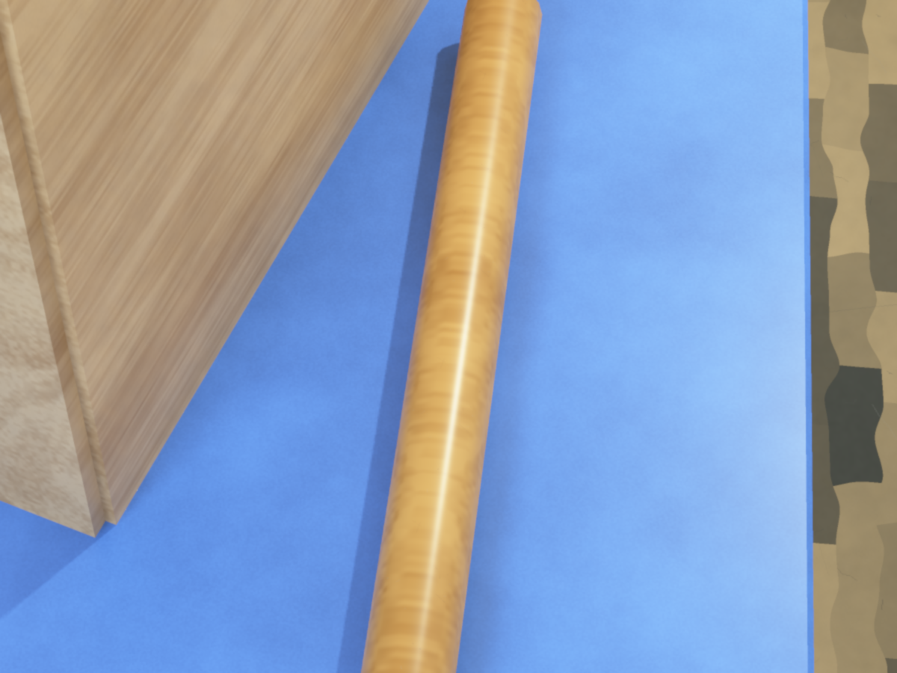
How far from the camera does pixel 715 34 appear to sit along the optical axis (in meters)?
0.79

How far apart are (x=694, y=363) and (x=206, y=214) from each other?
0.15 meters

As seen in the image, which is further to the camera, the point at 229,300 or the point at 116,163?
the point at 229,300

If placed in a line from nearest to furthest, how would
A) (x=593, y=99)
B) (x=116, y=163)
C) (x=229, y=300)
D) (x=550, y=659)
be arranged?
1. (x=116, y=163)
2. (x=550, y=659)
3. (x=229, y=300)
4. (x=593, y=99)

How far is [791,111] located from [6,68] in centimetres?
32.0

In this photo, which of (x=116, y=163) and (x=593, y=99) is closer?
(x=116, y=163)

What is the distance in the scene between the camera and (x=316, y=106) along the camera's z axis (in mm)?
728

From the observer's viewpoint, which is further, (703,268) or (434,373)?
(703,268)

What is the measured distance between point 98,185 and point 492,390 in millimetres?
152

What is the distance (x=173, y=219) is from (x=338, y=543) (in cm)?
10.5

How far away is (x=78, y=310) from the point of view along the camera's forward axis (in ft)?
1.99

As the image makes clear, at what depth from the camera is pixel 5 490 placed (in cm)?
68.3

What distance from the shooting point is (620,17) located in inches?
31.41

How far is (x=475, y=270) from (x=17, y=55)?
21.2cm

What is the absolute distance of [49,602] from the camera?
67.1cm

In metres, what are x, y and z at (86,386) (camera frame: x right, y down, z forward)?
(-0.094, 0.013, 0.629)

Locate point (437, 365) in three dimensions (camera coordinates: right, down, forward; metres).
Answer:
(-0.003, 0.008, 0.687)

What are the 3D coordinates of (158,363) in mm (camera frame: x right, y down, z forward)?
(-80, 8, 673)

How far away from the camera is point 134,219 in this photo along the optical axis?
2.036 ft

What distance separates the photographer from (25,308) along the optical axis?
597 mm

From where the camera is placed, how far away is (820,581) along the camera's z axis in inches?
63.28

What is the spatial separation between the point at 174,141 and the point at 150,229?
0.94 inches

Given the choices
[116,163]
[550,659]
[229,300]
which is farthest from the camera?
[229,300]
